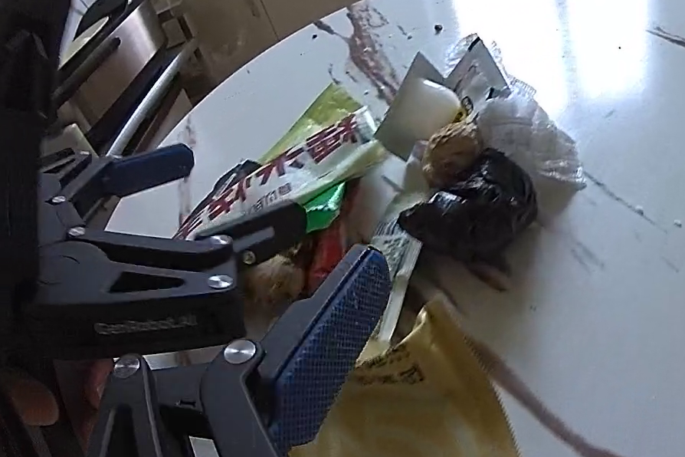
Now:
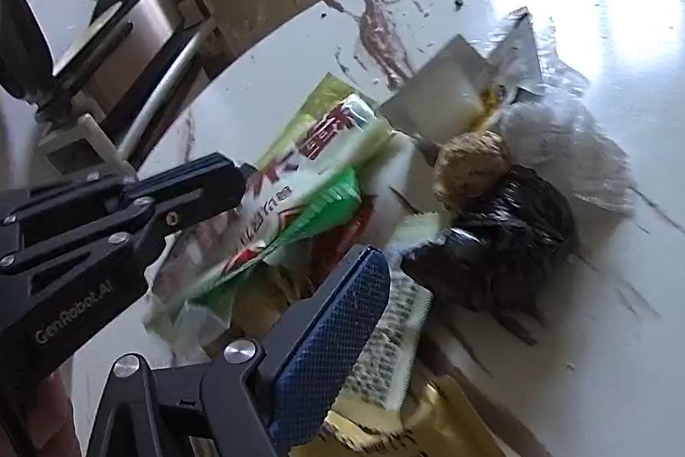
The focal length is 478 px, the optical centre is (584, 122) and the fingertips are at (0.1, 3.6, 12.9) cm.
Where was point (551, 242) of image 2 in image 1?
[517, 205]
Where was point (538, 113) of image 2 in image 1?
[506, 106]
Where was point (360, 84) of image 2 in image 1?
[354, 95]
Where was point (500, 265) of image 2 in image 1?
[478, 219]
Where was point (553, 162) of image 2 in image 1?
[517, 147]
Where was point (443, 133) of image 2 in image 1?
[430, 130]
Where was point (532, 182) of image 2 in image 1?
[501, 160]
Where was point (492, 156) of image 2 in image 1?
[470, 139]
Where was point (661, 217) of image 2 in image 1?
[605, 192]
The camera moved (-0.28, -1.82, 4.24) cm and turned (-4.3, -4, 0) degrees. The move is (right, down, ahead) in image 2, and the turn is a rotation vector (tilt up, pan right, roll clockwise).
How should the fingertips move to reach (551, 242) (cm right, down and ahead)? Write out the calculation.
Match in image 1: (517, 205)
Lens distortion: small
With the camera's turn undone = (517, 205) rotated by (4.3, 4, 0) degrees = (551, 168)
Parallax in y = 168 - 242 = -74 px
Pixels from centre = 168 - 122 = 46 px
Depth = (focal length * move down - pixels from centre * move ahead) / parallax = (478 * (-1.82) - 46 * 4.24) / (-74) = (-869.96 - 195.04) / (-74) = -1065 / (-74) = 14.4 cm
Right of the camera = (x - centre x) * depth / focal length = (551 - 584) * 14.4 / 478 = -1.0 cm
Down from the camera = (y - centre y) * depth / focal length = (242 - 122) * 14.4 / 478 = 3.6 cm
From the fingertips = (right, down, depth) - fingertips = (-1.0, 3.6, 14.4) - (0.1, 3.6, 12.9) = (-1.1, 0.0, 1.5) cm
Between the fingers? maybe
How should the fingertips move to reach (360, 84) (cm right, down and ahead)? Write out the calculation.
Match in image 1: (354, 95)
Lens distortion: too large to triangulate
Estimated depth: about 25.2 cm
Right of the camera: about -12.8 cm
Down from the camera: about -2.2 cm
From the fingertips = (right, down, depth) - fingertips = (-12.8, -2.2, 25.2) - (0.1, 3.6, 12.9) = (-12.9, -5.8, 12.3) cm
Between the fingers? no
